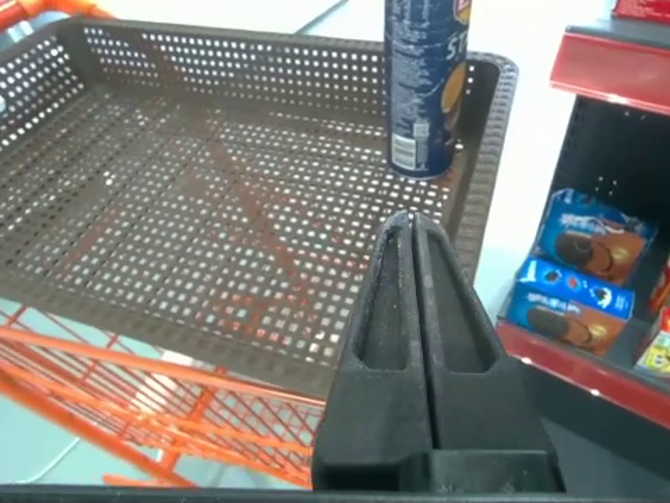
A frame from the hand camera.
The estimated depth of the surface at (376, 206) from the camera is 409 mm.
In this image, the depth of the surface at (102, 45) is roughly 562 mm.
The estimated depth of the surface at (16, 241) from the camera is 431 mm.
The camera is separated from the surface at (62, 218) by 443 mm.
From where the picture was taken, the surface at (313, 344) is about 327 mm away.
